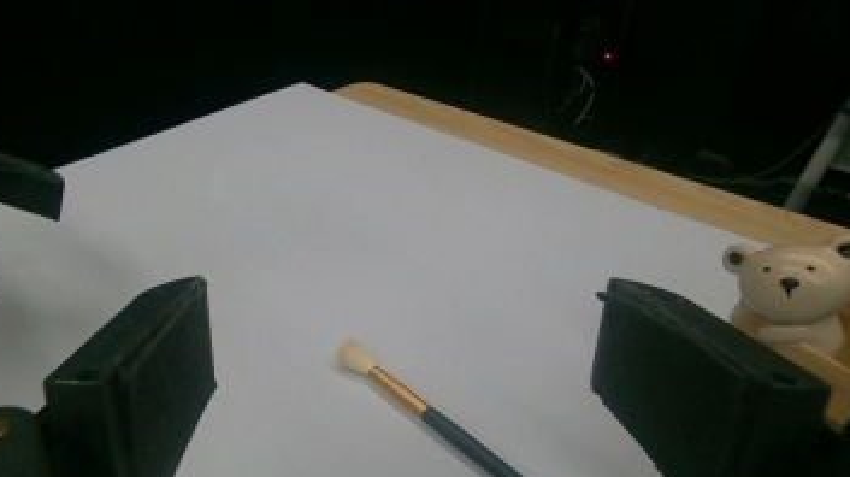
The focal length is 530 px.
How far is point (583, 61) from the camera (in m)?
1.844
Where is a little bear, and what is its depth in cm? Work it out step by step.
Pixel: (795, 278)
Edges: (794, 246), (794, 343)
Span in pixels = 343 - 246 = 97 px
Real span ~ 3.1 cm
Distance = focal length * real span / span in pixels = 530 * 3.1 / 97 = 16.9 cm
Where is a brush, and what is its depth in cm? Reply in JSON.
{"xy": [357, 360], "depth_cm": 26.3}
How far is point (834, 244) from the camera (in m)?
0.160
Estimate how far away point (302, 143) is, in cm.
47.6
